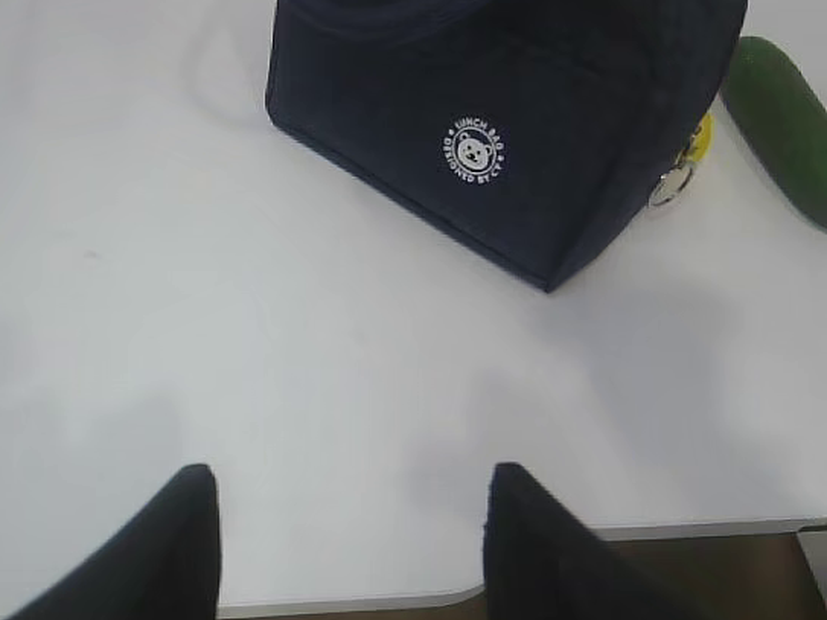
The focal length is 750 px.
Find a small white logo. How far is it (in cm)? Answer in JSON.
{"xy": [472, 147], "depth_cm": 35.7}
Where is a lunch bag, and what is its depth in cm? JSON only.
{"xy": [524, 111], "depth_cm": 33.0}
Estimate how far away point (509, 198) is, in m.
0.362
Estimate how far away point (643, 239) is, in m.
0.415
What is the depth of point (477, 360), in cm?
36.0
